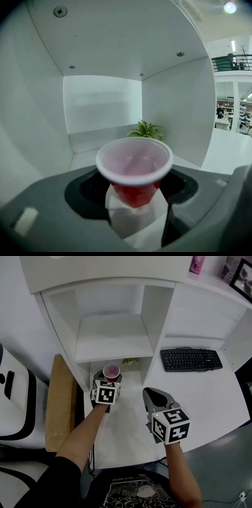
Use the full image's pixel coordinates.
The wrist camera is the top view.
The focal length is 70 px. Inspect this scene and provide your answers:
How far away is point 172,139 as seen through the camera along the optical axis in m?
0.17

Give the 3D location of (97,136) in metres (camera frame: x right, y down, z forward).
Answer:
(-0.087, 0.034, 0.221)

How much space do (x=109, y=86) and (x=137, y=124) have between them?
193 mm

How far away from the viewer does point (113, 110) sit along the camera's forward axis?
0.31 m

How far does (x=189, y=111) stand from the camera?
0.402 ft

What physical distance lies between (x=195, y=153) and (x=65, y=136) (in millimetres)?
312

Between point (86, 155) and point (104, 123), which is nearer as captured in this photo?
point (86, 155)

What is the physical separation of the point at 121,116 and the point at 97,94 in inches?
5.29

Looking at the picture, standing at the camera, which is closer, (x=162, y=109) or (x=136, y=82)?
(x=162, y=109)

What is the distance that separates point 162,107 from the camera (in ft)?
0.61

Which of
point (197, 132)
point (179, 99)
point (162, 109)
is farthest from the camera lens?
point (162, 109)

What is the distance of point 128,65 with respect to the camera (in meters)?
0.15

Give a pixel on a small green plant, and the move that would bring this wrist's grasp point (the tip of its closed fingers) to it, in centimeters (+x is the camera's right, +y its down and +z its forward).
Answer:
(146, 130), offset (2.9, -4.3, 6.6)

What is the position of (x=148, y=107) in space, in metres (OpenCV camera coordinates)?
(0.075, -0.063, 0.238)

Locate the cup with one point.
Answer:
(134,169)

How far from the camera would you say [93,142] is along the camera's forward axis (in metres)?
0.22

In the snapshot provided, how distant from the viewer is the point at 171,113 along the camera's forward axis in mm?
166

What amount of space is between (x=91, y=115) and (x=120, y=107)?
4.95 inches

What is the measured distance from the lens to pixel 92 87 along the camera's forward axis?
26.1cm
